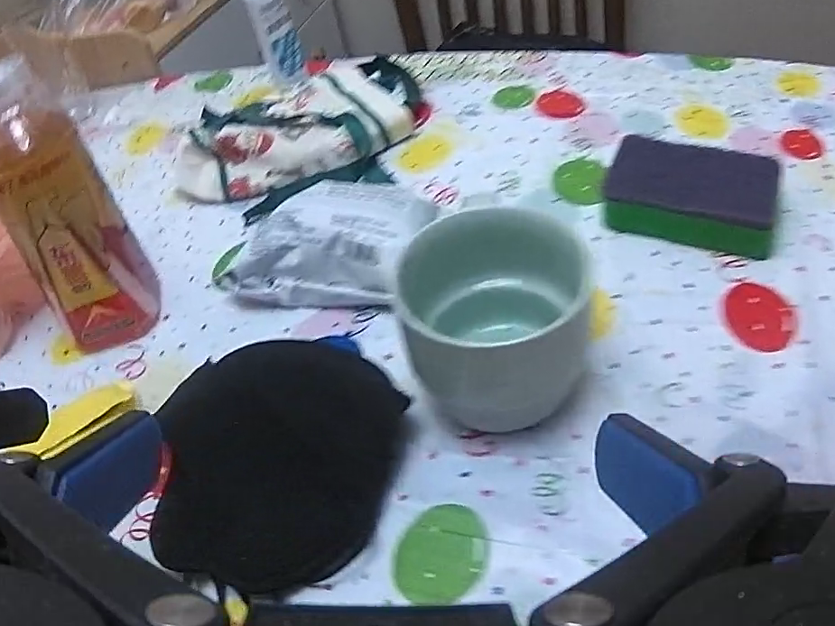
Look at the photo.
### Someone faces the lens and wants the purple-green sponge. Starting from the mug, which way should they reach, their right or left? Return JSON.
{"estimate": "left"}

### Of the mug and the purple-green sponge, how many sit further left in the photo than the purple-green sponge: one or none? Return JSON.
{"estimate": "one"}

### Does hugging the right side of the frame give less or more clearance from the black cloth seen at (283, 435) than hugging the left side? Return JSON.
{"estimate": "more"}

